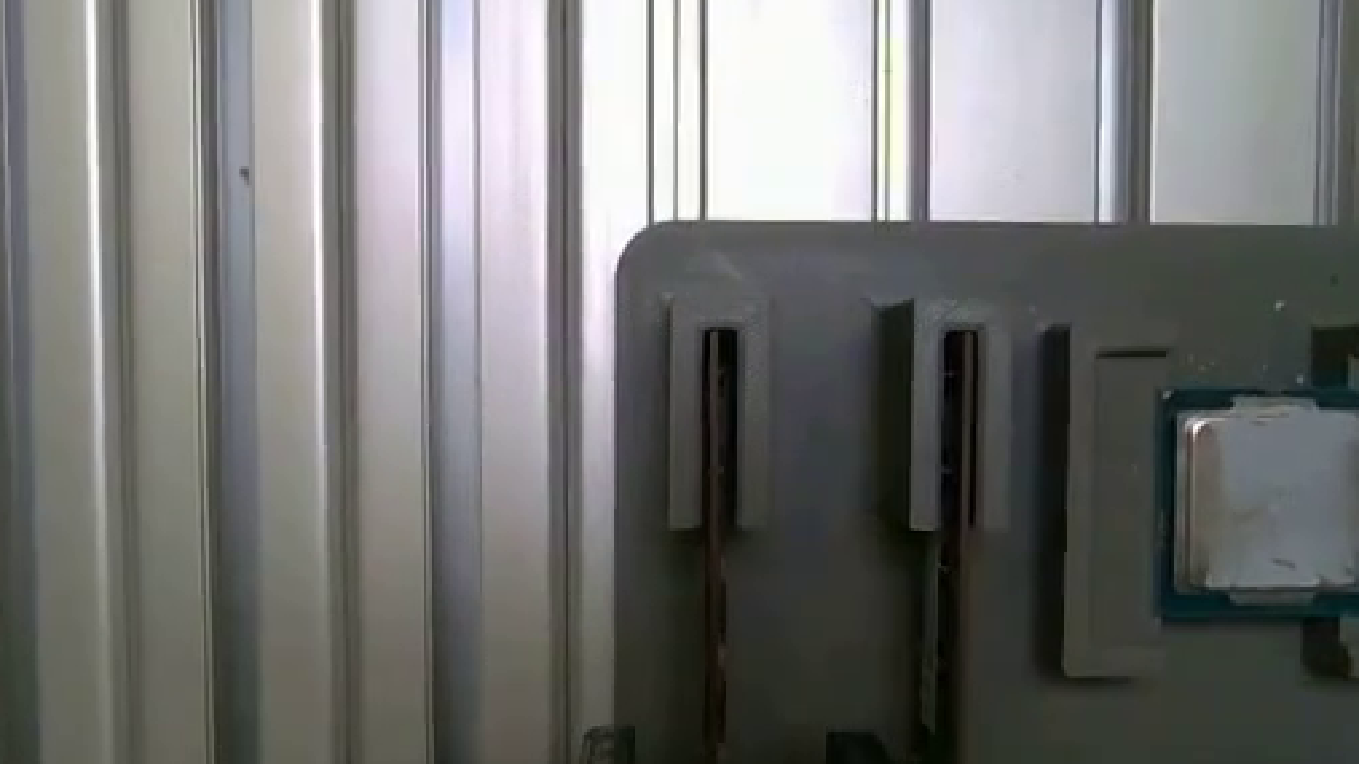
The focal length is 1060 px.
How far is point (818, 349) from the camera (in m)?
0.18
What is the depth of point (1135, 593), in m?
0.17
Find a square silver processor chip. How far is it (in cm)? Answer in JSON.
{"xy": [1274, 470], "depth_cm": 16.7}
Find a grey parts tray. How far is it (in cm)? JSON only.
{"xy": [1320, 757], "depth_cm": 18.1}
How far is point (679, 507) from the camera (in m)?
0.17
